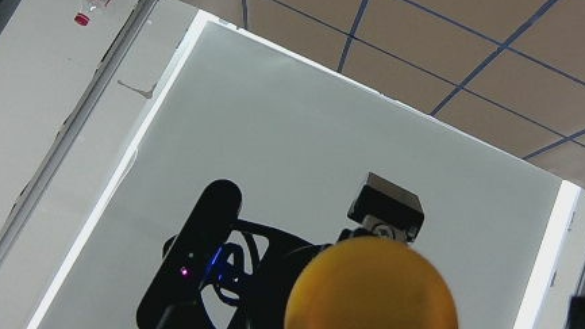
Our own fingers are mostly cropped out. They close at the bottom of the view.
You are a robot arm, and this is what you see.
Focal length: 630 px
In the left-right direction, how far is the cap located at column 370, row 313 from the fingers? In centimeters, please. -> 0.3 centimeters to the left
